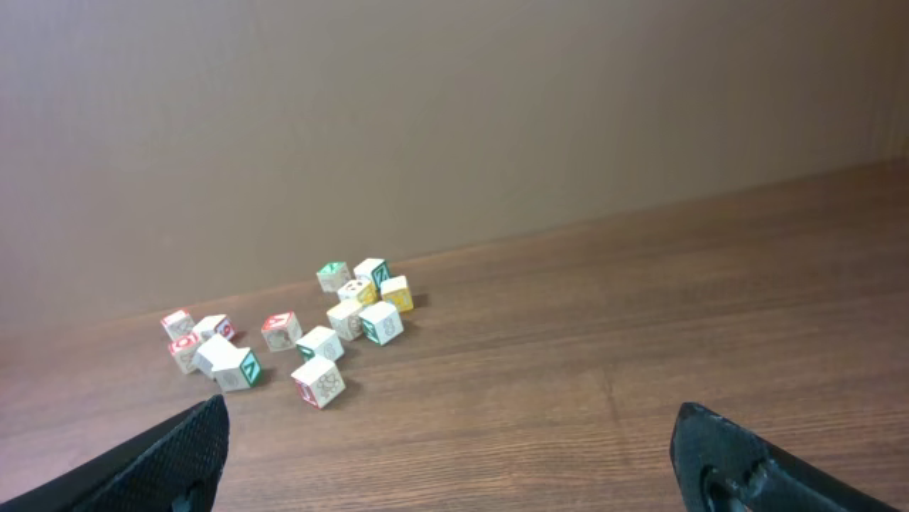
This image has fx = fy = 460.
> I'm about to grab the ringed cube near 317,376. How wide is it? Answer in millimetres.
Best guess: 38 millimetres.
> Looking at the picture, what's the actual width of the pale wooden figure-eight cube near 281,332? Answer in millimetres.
Best guess: 39 millimetres.
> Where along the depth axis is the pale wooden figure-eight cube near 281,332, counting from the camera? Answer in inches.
19.5 inches or so.
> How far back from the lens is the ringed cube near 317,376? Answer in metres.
Looks like 0.397 metres.
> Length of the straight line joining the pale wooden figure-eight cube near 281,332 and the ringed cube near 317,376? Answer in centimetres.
About 12.2 centimetres.
